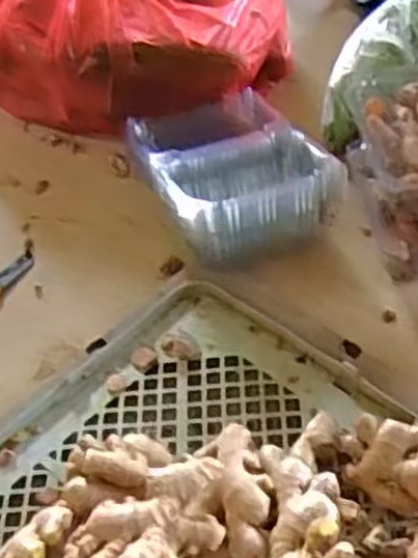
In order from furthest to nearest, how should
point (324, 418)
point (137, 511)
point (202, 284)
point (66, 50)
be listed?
point (66, 50) > point (202, 284) > point (324, 418) > point (137, 511)

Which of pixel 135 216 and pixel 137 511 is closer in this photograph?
pixel 137 511

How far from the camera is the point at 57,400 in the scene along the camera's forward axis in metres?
0.641

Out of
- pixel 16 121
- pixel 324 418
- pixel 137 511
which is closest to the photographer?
pixel 137 511

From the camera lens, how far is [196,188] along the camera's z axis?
0.757m

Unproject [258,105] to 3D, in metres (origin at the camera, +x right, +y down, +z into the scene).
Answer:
(0.050, -0.172, 0.830)

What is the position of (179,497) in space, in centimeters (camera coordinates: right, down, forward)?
(-1.8, 13.3, 49.0)

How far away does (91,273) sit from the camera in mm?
760

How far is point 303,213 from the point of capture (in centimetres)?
68.8

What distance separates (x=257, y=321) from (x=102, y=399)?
0.142 meters

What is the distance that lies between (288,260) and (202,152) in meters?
0.123

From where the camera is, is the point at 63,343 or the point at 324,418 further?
the point at 63,343

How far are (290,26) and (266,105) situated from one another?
16.7 cm

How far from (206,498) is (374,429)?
5.09 inches

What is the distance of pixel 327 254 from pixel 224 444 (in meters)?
0.264

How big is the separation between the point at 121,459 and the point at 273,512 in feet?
0.379

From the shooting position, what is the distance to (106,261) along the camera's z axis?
77.0 cm

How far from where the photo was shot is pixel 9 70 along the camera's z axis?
0.838 m

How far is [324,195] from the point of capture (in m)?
0.690

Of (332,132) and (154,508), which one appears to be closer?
(154,508)

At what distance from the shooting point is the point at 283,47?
2.865ft

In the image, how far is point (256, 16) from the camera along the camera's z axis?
2.735 ft

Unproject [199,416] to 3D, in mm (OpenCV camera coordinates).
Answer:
(-7, 105, 621)
